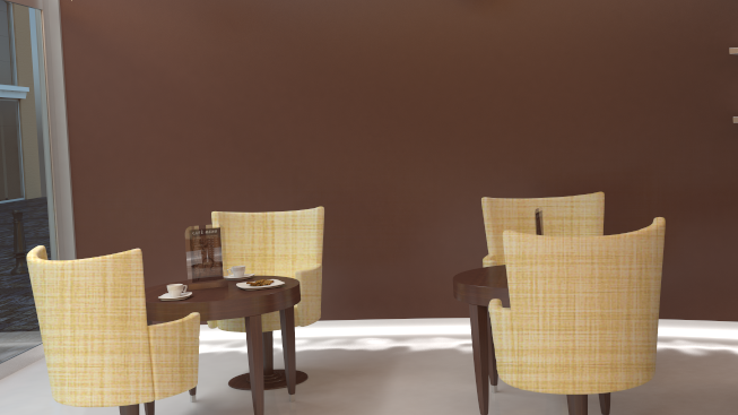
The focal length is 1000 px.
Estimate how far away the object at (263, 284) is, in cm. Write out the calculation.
Opposite edges: (237, 286), (284, 281)
Real span: about 24.7 cm
Apparent span = sqrt((284 - 237)^2 + (286 - 281)^2) = 47 px
Depth = focal length * real span / apparent span = 1000 * 24.7 / 47 = 525.5 cm
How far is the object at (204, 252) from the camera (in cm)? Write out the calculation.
Opposite edges: (204, 225), (208, 286)
Real span: about 31.9 cm
Apparent span = sqrt((208 - 204)^2 + (286 - 225)^2) = 61 px
Depth = focal length * real span / apparent span = 1000 * 31.9 / 61 = 523.0 cm
